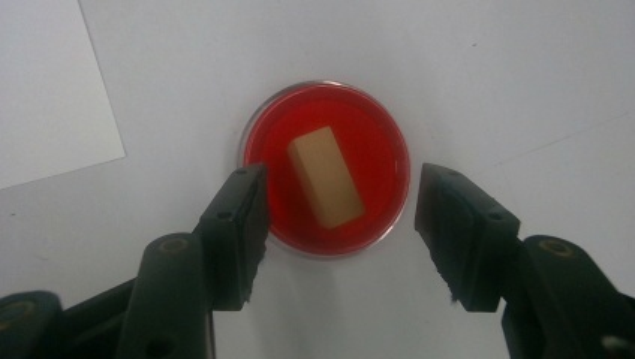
Q: the depth at pixel 217,23, in mm?
A: Roughly 151 millimeters from the viewpoint.
Q: Is the block @ 325,177 farther from the camera than pixel 550,97, or is it the other way around?
A: Pixel 550,97, I'd say.
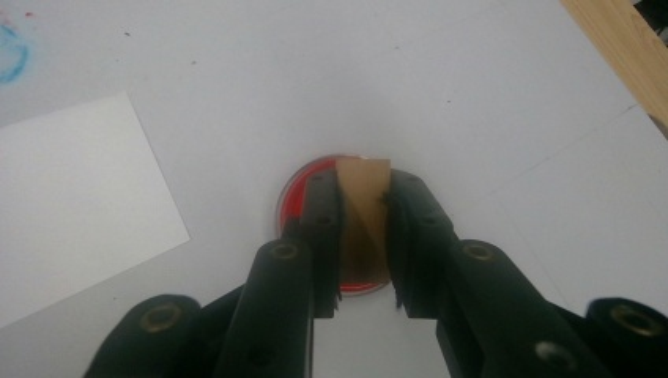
Q: the depth at the small tan wooden block @ 363,213, in mm?
A: Roughly 98 millimeters from the viewpoint.
Q: Is pixel 48,336 farther from the camera than pixel 104,156, or is it the other way around?
A: Pixel 104,156, I'd say.
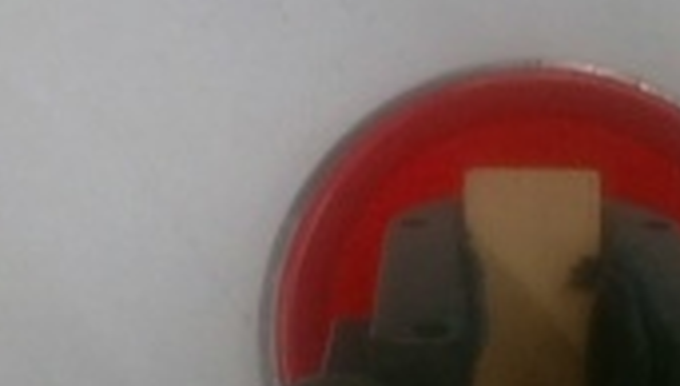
Q: the depth at the small tan block @ 530,316, in mm?
A: Roughly 95 millimeters from the viewpoint.
Q: Is pixel 634,376 farther from the camera than pixel 475,29, or is it the other way around?
A: Pixel 475,29, I'd say.
